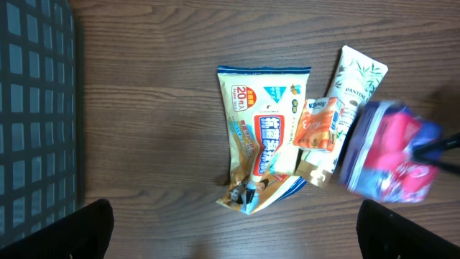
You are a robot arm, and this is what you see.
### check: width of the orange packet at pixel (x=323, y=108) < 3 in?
yes

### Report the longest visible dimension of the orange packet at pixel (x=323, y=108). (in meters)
0.081 m

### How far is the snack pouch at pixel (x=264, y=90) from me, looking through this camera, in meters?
0.328 m

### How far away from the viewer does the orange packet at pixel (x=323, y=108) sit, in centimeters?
33.5 cm

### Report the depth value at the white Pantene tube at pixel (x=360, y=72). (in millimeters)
342 mm

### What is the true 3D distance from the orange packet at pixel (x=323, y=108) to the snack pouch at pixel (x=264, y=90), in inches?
3.6 in

